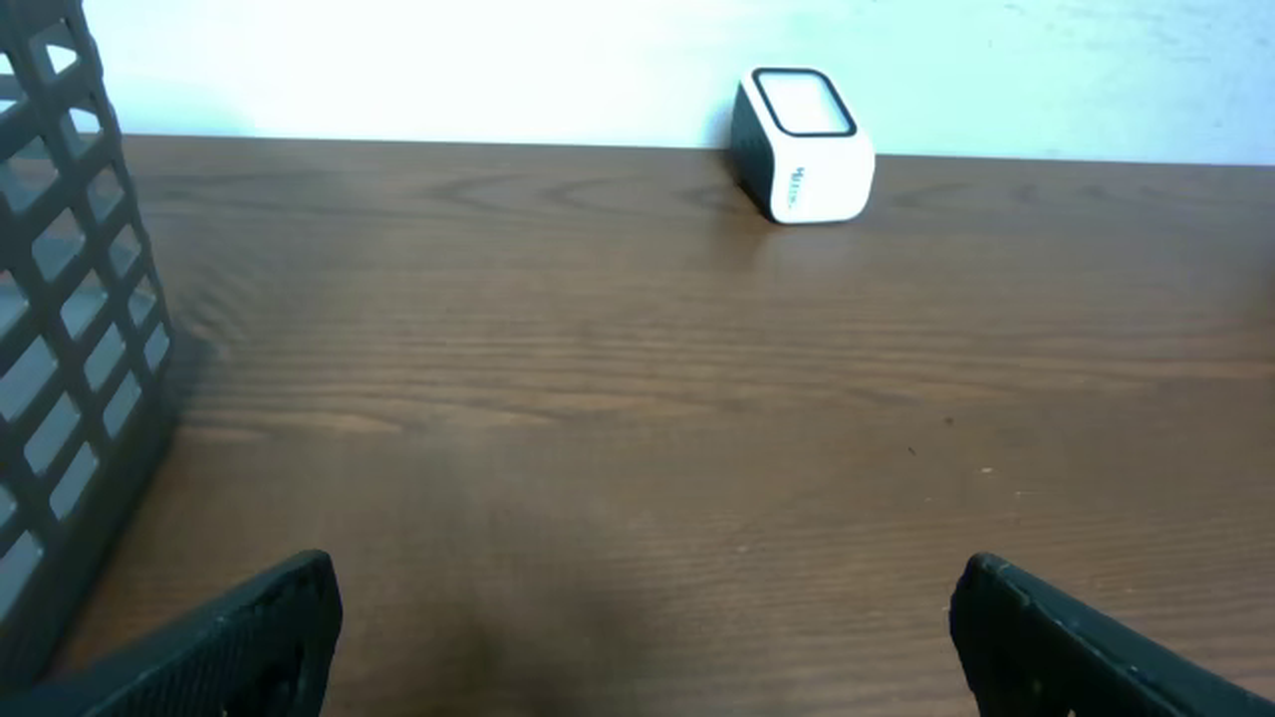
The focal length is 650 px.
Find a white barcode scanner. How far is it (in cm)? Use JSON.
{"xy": [803, 156], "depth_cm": 48.1}
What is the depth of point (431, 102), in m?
0.555
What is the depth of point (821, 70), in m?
0.593
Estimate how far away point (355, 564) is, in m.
0.256
